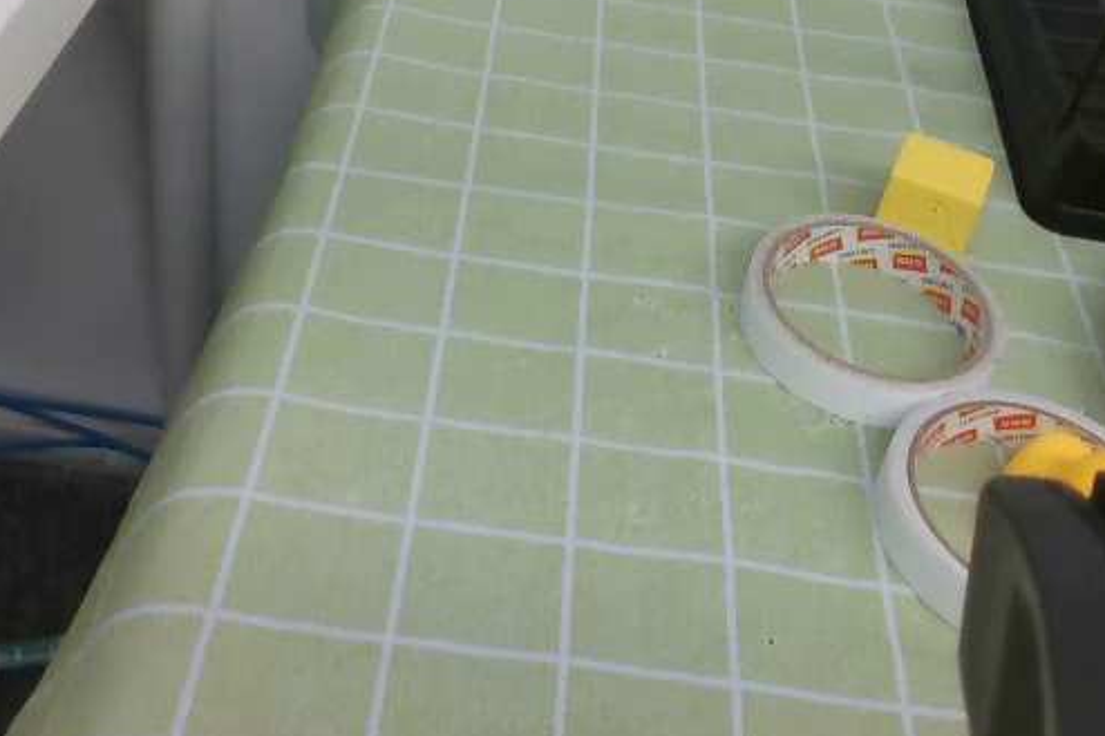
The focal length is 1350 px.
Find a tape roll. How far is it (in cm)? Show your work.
Location: (853, 392)
Edges: (746, 285), (996, 360)
Size in the image = sqrt((996 - 746)^2 + (360 - 285)^2) = 261 px
True size ≈ 9.1 cm
Distance = focal length * true size / size in the image = 1350 * 9.1 / 261 = 47.1 cm
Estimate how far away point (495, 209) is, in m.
0.523
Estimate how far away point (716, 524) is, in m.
0.421
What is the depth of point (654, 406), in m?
0.455
